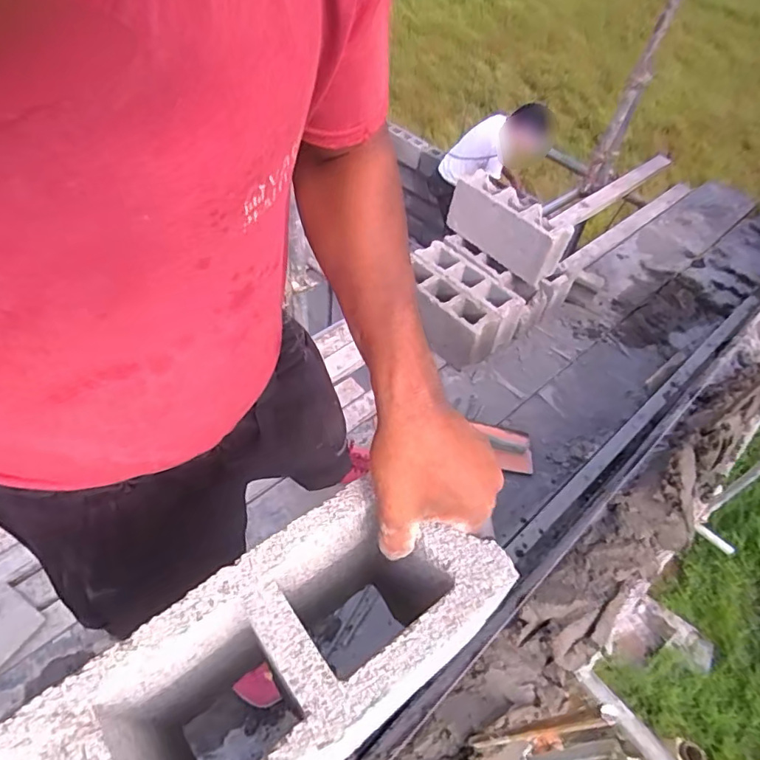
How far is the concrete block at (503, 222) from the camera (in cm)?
171.5
